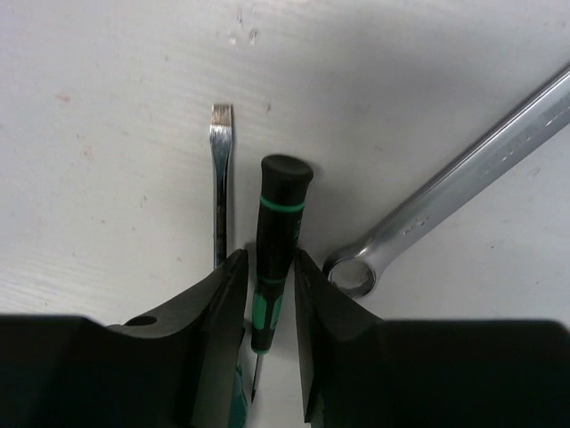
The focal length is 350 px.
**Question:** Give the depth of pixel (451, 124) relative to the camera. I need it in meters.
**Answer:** 0.11

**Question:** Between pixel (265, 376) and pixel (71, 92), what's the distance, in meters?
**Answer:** 0.16

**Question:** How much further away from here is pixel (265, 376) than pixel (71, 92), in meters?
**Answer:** 0.06

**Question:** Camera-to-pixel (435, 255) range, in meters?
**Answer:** 0.14

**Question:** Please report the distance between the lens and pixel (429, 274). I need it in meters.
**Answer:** 0.14

